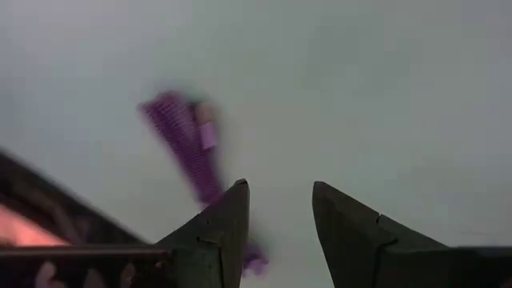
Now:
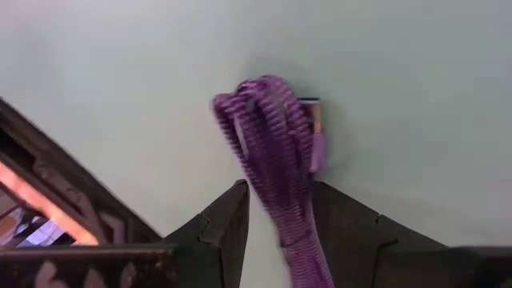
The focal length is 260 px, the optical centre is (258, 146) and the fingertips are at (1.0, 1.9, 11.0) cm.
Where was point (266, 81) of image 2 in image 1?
[172, 94]
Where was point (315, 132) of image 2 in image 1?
[201, 123]
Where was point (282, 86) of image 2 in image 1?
[182, 96]
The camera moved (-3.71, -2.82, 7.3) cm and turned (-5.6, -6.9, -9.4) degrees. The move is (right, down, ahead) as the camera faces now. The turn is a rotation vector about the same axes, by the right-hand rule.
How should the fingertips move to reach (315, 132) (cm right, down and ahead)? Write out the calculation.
Match in image 1: (201, 123)
Lens distortion: small
With the camera's turn undone = (201, 123) rotated by (5.6, 6.9, 9.4) degrees = (239, 91)
Parallax in x = 239 - 315 = -76 px
Pixels from centre = 239 - 258 = -19 px
Depth = (focal length * move right - pixels from centre * move ahead) / parallax = (260 * (-3.71) - (-19) * 7.3) / (-76) = (-964.6 - (-138.7)) / (-76) = -825.9 / (-76) = 10.9 cm
Right of the camera = (x - centre x) * depth / focal length = (315 - 258) * 10.9 / 260 = 2.4 cm
Down from the camera = (y - centre y) * depth / focal length = (132 - 146) * 10.9 / 260 = -0.6 cm
Offset = (right, down, depth) - fingertips = (2.4, -0.6, 10.9) - (1.0, 1.9, 11.0) = (1.4, -2.5, -0.1) cm
Between the fingers? no
